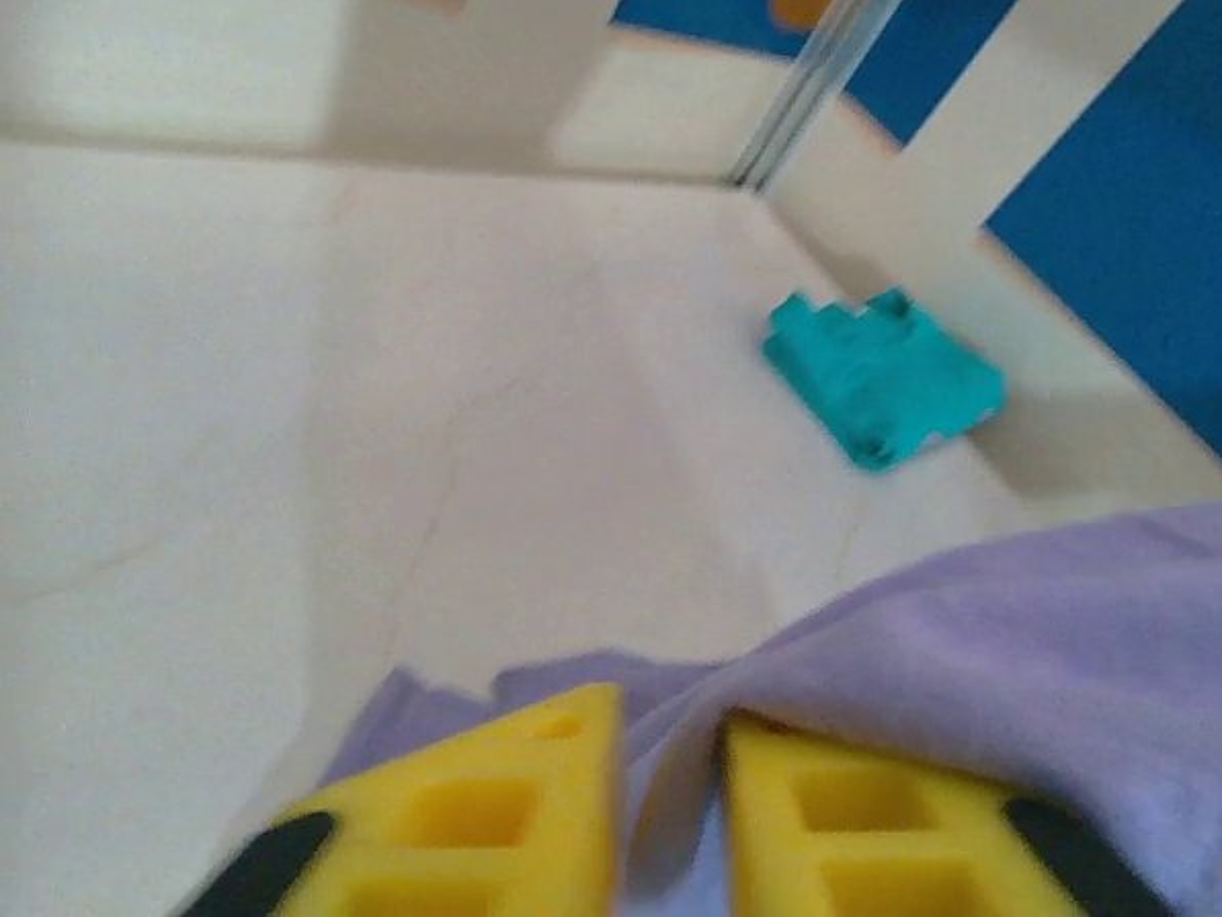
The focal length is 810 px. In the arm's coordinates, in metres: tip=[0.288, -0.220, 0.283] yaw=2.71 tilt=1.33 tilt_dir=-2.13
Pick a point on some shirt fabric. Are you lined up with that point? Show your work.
Shirt fabric: pixel (1067, 630)
Going straight down, the gripper lands at: (670, 723)
Offset right in the picture ≈ 0.026 m
Offset up in the picture ≈ -0.001 m
Picture right, in the arm's axes = (cos(yaw), sin(yaw)) = (cos(2.71), sin(2.71)) = (-0.908, 0.418)
Picture up, in the arm's axes = (-sin(yaw), cos(yaw)) = (-0.418, -0.908)
Move = offset right × picture right + offset up × picture up = 0.026 × (-0.908, 0.418) + (-0.001) × (-0.418, -0.908) = (-0.023, 0.012) m
New position = tip + move = (0.288, -0.220) + (-0.023, 0.012) = (0.265, -0.208) m
Distance to move = √((-0.023)² + 0.012²) = 0.026 m
Lined up (within 0.02 m)? 0.026 ≥ 0.02, so no
